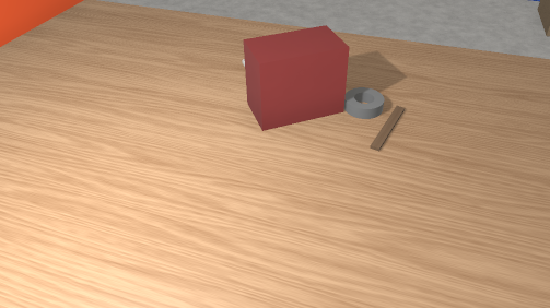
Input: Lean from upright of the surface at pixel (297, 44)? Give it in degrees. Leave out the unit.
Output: 90
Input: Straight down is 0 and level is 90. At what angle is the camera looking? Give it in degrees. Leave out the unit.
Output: 49
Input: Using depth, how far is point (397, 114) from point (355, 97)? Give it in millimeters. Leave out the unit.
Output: 71
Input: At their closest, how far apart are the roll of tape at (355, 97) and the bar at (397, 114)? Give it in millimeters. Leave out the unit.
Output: 16
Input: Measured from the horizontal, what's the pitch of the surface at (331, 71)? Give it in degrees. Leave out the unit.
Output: 90
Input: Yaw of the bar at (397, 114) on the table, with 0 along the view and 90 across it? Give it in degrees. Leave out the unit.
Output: 32
